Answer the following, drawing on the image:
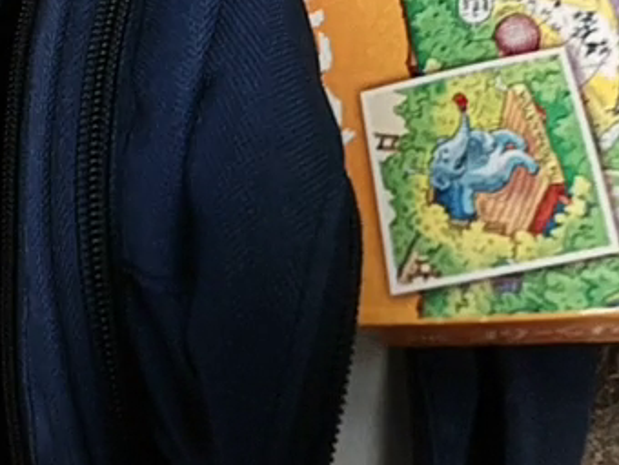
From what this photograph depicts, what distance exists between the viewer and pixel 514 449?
5.38 inches

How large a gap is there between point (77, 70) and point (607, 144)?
0.317 ft

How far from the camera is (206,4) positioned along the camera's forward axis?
111 mm

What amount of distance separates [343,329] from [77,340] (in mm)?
48

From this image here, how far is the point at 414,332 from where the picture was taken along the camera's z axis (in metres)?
0.107

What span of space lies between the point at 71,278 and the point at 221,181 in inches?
1.26

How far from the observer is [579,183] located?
0.097m

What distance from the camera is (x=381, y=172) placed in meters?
0.109

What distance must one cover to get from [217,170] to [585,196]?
6.3 centimetres

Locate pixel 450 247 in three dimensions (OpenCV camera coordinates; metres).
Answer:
(0.024, 0.002, 0.103)

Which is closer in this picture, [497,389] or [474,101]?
[474,101]

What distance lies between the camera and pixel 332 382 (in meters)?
0.100

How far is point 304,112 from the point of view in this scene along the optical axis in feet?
0.349

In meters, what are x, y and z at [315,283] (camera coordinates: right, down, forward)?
(0.001, 0.008, 0.100)

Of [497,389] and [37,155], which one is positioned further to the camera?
[497,389]

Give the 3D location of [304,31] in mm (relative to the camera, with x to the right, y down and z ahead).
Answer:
(-1, -38, 114)

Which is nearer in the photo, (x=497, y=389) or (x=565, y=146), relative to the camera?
(x=565, y=146)

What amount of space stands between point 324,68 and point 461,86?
2.7cm

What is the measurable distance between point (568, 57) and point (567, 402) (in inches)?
3.46

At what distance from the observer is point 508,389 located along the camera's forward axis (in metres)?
0.139

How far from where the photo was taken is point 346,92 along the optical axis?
0.376 feet
